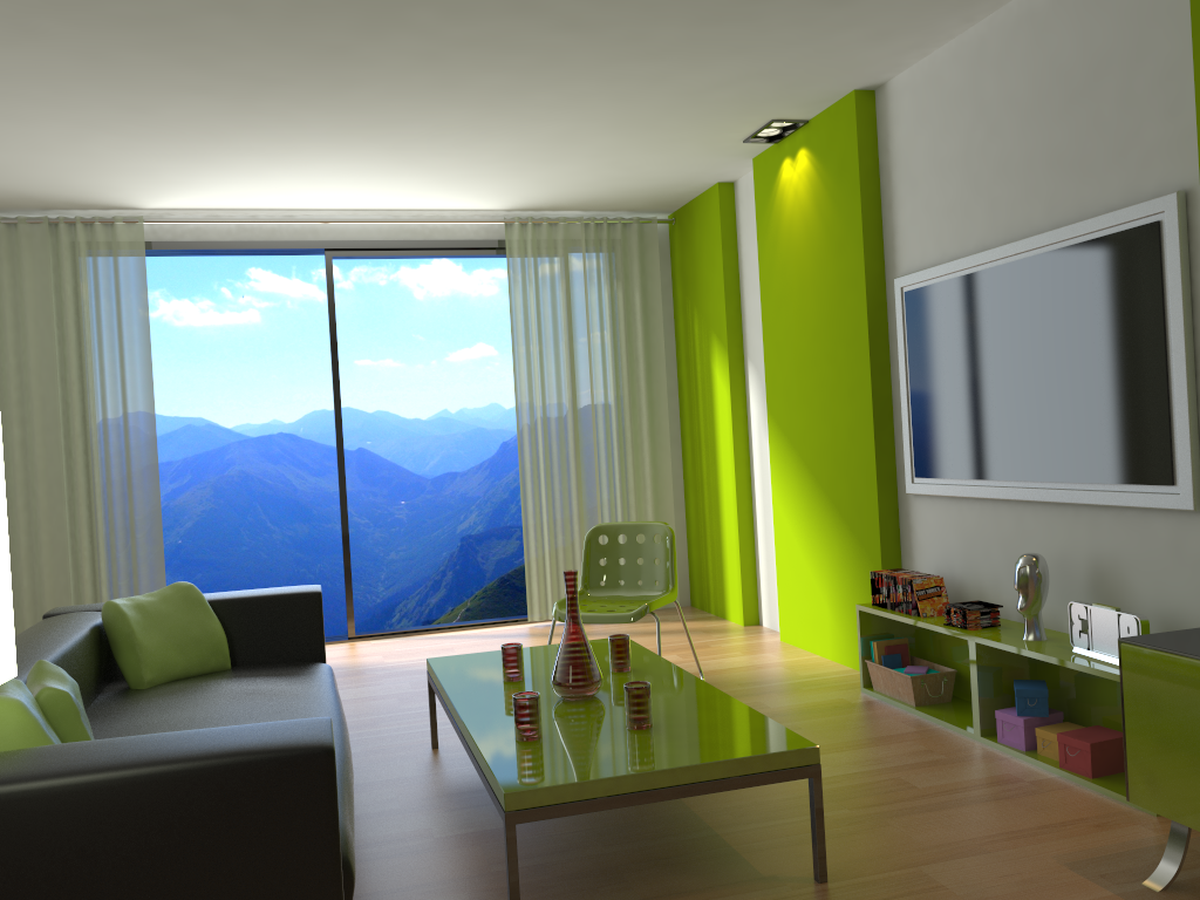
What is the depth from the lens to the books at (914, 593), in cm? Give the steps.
Edge pixels: (871, 587), (948, 598)
Actual span across the line of sight: about 31.9 cm
Span in pixels = sqrt((948 - 871)^2 + (598 - 587)^2) = 78 px
Focal length: about 1040 px
Distance = focal length * actual span / span in pixels = 1040 * 31.9 / 78 = 425.3 cm
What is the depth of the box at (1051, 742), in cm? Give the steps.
Edge pixels: (1036, 728), (1079, 728)
Actual span across the line of sight: about 14.2 cm
Span in pixels = 1079 - 1036 = 43 px
Distance = focal length * actual span / span in pixels = 1040 * 14.2 / 43 = 343.4 cm
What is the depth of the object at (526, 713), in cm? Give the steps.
Edge pixels: (525, 691), (527, 741)
Actual span across the line of sight: about 13.8 cm
Span in pixels = sqrt((527 - 525)^2 + (741 - 691)^2) = 50 px
Distance = focal length * actual span / span in pixels = 1040 * 13.8 / 50 = 287.0 cm
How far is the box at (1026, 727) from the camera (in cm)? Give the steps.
Edge pixels: (994, 714), (1063, 720)
Actual span across the line of sight: about 23.8 cm
Span in pixels = sqrt((1063 - 994)^2 + (720 - 714)^2) = 69 px
Distance = focal length * actual span / span in pixels = 1040 * 23.8 / 69 = 358.7 cm
